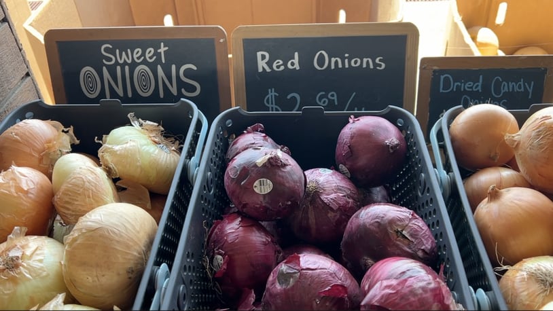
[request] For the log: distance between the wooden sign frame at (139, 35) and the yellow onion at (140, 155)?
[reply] 20.1 centimetres.
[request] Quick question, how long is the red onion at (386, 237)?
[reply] 8.7 centimetres.
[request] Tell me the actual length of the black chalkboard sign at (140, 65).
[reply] 23.5 centimetres.
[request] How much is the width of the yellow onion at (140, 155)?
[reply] 9.0 centimetres.
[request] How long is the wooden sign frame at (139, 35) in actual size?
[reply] 23.8 centimetres.
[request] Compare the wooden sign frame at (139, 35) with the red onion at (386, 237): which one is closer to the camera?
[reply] The red onion.
